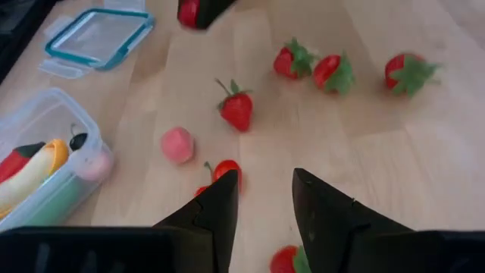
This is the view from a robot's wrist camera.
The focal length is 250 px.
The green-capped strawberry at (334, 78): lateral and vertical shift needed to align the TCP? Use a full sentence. Lining up the fingers on the green-capped strawberry at (334, 78) means moving them 6.9 cm right and 3.2 cm up.
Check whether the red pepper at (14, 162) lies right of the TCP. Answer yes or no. No.
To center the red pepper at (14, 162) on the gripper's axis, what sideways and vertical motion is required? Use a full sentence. The alignment correction needed for the red pepper at (14, 162) in the end effector's frame is 23.6 cm left and 4.7 cm down.
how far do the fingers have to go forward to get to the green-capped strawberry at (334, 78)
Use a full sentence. The gripper's remaining advance to be level with the green-capped strawberry at (334, 78) is 12.6 cm.
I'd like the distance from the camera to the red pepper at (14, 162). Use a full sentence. Looking through the camera, the red pepper at (14, 162) is about 23.8 cm away.
